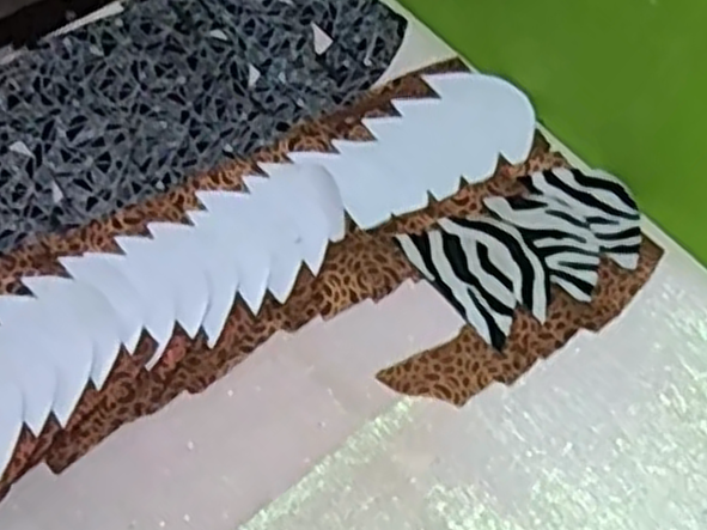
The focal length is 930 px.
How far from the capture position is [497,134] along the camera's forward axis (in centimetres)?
73.5

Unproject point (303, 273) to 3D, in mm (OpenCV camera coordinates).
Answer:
(-36, 7, 657)

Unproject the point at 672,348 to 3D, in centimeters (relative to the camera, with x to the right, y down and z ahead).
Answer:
(22.0, 5.9, 64.5)

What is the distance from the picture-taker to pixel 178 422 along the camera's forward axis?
1.974 ft

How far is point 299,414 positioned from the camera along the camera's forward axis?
23.71 inches

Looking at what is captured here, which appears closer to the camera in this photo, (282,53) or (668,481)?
(668,481)

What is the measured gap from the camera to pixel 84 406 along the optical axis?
59.5 centimetres

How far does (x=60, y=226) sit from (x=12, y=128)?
9.8cm

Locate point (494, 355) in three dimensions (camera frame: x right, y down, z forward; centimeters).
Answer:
(9.6, 6.3, 63.3)

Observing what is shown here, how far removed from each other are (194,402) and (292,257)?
0.414 feet

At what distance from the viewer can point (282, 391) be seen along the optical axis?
0.612 meters

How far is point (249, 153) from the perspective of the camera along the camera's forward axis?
718mm

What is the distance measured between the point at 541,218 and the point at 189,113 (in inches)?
11.13

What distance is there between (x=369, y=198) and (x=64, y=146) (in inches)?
9.32

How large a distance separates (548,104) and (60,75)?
38.3 centimetres

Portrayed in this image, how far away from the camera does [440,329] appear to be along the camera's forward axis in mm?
641

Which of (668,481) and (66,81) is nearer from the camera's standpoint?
(668,481)

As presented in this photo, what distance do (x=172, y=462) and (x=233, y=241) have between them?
0.554ft

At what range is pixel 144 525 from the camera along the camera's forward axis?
559 mm

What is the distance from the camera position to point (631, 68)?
649 millimetres
